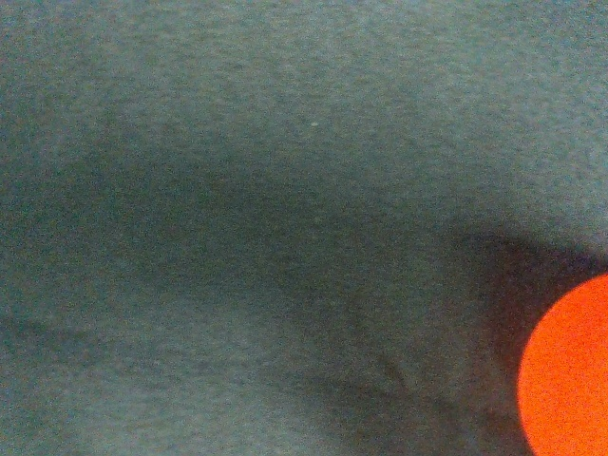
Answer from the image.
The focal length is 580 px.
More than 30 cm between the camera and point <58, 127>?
No.
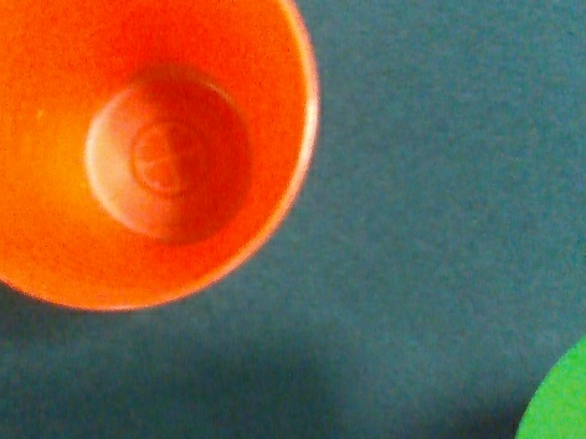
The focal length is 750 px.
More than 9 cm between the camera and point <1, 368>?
Yes.
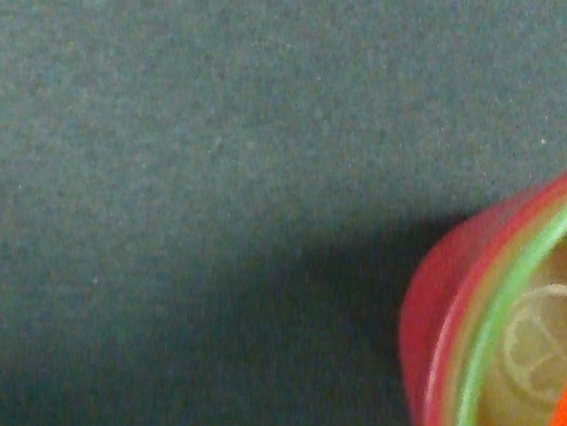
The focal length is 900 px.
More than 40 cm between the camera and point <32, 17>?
No.
